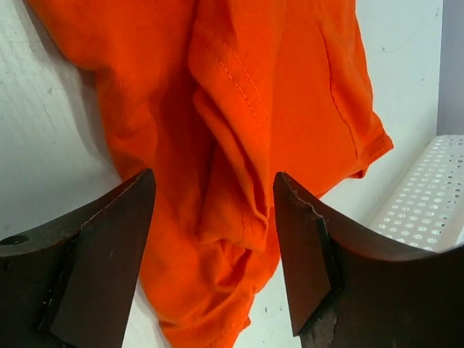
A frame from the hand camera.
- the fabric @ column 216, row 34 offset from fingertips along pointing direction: 4.0 centimetres
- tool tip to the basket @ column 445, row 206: 29.7 centimetres
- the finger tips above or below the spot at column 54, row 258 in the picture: above
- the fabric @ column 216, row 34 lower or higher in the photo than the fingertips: higher
